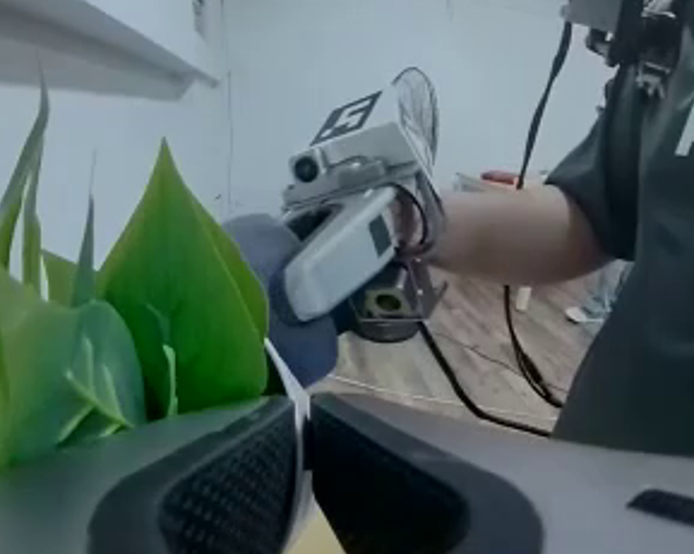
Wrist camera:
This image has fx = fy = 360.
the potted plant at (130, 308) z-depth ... 10.0 centimetres.
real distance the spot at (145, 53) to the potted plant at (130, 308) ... 140.5 centimetres.
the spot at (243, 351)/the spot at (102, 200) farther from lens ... The spot at (102, 200).
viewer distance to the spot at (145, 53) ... 103.3 centimetres.
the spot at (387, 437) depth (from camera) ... 8.2 centimetres.
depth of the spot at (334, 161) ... 24.5 centimetres.
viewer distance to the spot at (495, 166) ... 284.6 centimetres.
